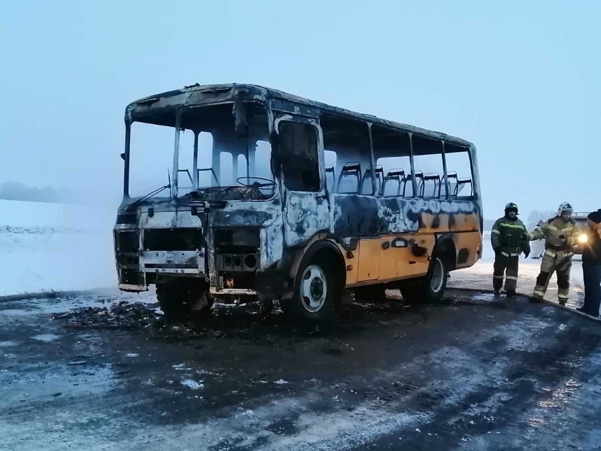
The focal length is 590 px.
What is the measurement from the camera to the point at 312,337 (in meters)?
6.88

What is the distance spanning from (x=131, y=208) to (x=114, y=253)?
0.58 meters

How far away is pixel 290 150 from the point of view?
696cm

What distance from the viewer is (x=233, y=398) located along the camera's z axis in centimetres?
462

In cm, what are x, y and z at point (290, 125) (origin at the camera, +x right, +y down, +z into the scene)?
(-12, -118, 696)

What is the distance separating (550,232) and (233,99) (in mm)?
6260

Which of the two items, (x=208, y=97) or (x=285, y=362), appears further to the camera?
(x=208, y=97)

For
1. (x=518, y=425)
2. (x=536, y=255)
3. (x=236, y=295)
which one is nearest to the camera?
(x=518, y=425)

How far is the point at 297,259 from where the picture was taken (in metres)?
6.90

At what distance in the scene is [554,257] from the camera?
32.7 feet

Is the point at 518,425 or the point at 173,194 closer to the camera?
the point at 518,425

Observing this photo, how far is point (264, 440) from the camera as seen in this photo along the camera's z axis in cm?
379

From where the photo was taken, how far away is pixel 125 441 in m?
3.73

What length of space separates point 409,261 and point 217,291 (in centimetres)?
371

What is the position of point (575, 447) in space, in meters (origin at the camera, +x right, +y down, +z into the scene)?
(1.87, 1.51, 3.94)

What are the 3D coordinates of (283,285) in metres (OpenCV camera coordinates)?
(-0.19, 0.68, 6.69)

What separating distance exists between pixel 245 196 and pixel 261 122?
0.87 metres

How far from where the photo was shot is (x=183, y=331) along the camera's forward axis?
7.18 metres

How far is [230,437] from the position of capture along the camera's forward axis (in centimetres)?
384

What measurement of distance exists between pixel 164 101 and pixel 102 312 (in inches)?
123

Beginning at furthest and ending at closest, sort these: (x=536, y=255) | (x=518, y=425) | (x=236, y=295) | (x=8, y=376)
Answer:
(x=536, y=255)
(x=236, y=295)
(x=8, y=376)
(x=518, y=425)

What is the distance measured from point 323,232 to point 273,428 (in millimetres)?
3533

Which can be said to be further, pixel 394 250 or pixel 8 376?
pixel 394 250
